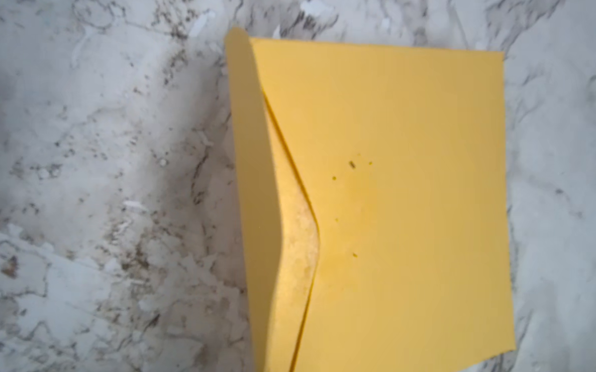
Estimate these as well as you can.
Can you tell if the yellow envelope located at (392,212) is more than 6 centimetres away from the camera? Yep.
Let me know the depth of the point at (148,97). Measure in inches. 4 inches.
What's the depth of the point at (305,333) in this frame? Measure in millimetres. Looks like 101 millimetres.
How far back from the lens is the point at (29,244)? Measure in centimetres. Maybe 9 centimetres.
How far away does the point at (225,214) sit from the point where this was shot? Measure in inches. 4 inches.
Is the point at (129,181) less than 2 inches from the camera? Nope.
